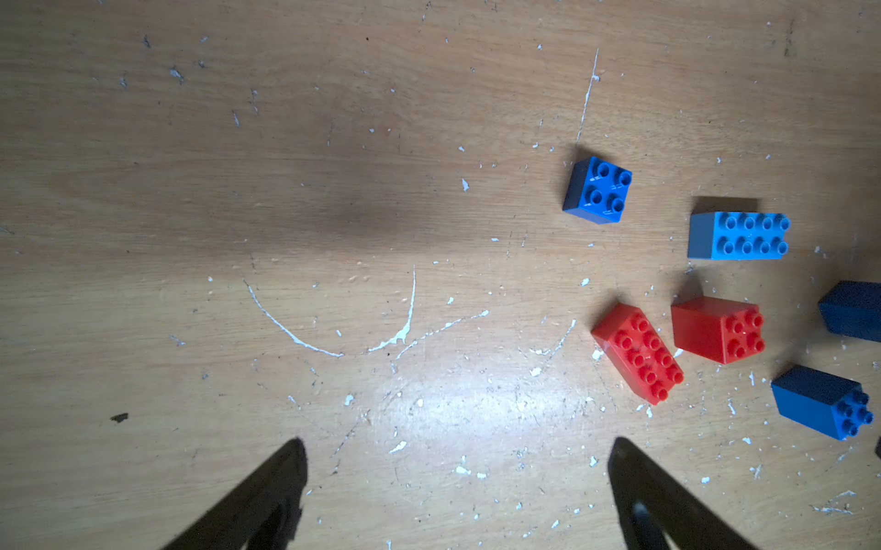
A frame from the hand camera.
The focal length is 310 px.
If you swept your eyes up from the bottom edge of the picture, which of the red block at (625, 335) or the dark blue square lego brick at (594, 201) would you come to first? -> the red block
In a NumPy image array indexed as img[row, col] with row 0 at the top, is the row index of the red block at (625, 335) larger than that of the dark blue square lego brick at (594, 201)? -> yes
